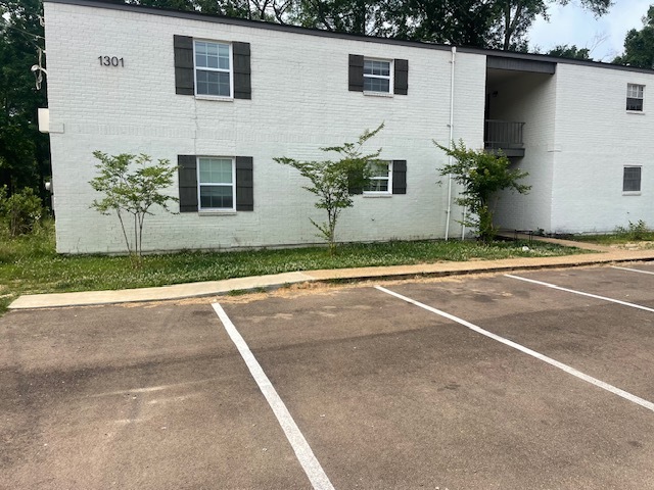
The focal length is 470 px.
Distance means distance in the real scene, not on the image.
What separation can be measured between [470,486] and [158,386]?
3.00 metres

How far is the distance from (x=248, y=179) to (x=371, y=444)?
10.6m

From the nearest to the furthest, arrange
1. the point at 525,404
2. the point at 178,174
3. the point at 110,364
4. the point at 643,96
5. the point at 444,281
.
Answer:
the point at 525,404 < the point at 110,364 < the point at 444,281 < the point at 178,174 < the point at 643,96

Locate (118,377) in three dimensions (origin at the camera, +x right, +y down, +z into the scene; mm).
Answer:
(-2131, 1349, 4766)

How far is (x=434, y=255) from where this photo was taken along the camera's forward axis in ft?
40.1

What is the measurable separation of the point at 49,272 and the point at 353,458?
9.13 meters

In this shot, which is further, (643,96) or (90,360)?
(643,96)

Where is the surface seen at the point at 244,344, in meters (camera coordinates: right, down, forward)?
(-1.01, 1.22, 5.73)

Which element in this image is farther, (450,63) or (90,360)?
(450,63)

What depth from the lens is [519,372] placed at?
15.8ft

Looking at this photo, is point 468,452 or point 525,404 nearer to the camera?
point 468,452

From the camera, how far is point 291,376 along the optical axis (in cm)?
474

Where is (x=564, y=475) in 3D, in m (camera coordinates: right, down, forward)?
(1.55, 1.50, 3.04)

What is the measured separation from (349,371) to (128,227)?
30.8 feet

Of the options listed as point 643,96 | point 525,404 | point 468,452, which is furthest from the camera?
point 643,96

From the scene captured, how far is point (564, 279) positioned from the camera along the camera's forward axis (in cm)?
998

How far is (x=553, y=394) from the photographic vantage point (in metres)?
4.25

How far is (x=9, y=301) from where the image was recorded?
7828mm

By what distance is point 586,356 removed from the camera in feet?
17.0

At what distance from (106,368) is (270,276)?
197 inches

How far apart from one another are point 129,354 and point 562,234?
15.8 meters

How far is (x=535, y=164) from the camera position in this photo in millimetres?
17250

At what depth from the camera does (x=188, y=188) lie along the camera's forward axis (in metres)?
12.6
